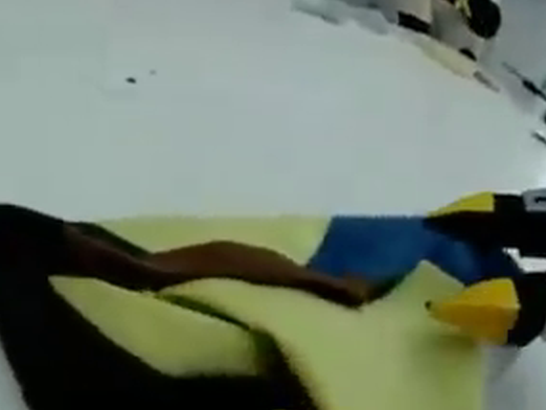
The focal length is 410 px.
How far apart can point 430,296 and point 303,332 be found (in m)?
0.120

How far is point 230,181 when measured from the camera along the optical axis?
27.7 cm

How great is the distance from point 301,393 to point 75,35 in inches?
16.25

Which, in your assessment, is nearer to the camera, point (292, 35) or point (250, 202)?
point (250, 202)

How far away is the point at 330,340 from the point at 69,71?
307mm

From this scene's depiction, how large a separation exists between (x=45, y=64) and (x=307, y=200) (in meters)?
0.259

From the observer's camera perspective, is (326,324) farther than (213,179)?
No

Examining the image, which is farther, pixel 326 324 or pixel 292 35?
pixel 292 35

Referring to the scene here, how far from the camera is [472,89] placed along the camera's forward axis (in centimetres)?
104.2

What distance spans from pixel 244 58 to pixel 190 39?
6.9cm

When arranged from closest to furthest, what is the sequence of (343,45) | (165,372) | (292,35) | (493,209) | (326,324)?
(165,372) < (326,324) < (493,209) < (292,35) < (343,45)

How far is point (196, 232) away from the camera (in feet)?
0.654

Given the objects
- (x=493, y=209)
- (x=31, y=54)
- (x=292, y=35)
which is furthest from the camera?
(x=292, y=35)

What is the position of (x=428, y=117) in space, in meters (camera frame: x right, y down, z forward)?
(0.248, -0.133, 0.592)

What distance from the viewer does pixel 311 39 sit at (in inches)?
26.15

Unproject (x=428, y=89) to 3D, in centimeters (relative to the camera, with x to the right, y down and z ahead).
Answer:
(31.9, -22.5, 74.7)

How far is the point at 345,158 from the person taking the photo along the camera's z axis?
37.1 cm

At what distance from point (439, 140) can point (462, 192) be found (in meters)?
0.119

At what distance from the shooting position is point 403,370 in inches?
6.95

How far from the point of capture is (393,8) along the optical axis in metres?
1.397

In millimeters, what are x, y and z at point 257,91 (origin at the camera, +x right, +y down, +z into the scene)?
(-12, -116, 408)

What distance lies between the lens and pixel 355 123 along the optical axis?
44.4cm

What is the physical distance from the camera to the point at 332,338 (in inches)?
6.54
